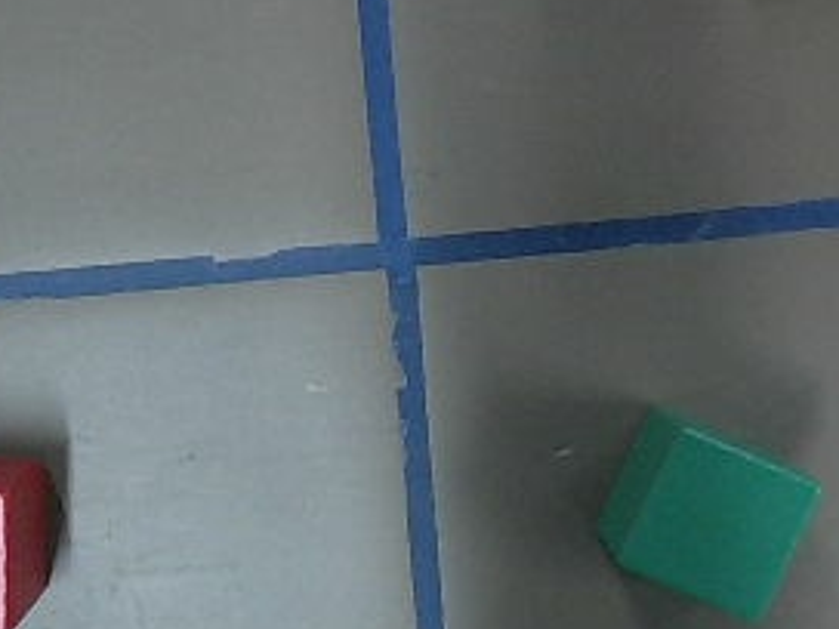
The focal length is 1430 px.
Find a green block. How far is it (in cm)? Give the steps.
Location: (704, 516)
Edges: (674, 588), (738, 444)
Span in pixels = √((738 - 674)² + (588 - 444)²) = 158 px
True span ≈ 4.9 cm
Depth = focal length · true span / span in pixels = 1430 · 4.9 / 158 = 44.3 cm
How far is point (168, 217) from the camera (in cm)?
48.7
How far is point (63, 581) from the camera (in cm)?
50.9
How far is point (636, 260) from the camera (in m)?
0.483
